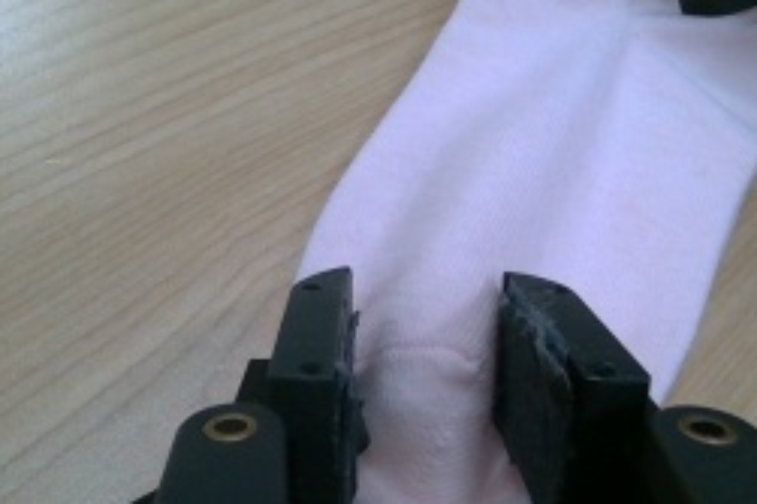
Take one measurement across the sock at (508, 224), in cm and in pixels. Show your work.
True span ≈ 7.0 cm
Endpoints: (363, 148), (694, 321)
Apparent span = √((694 − 363)² + (321 − 148)²) = 373 px
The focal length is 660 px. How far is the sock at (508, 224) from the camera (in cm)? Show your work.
Depth = focal length × true span / apparent span = 660 × 7.0 / 373 = 12.4 cm
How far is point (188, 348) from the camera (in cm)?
11.2
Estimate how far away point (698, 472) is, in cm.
6.3
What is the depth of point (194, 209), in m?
0.126
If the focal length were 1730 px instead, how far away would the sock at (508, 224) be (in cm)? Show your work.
Depth = focal length × true span / apparent span = 1730 × 7.0 / 373 = 32.5 cm
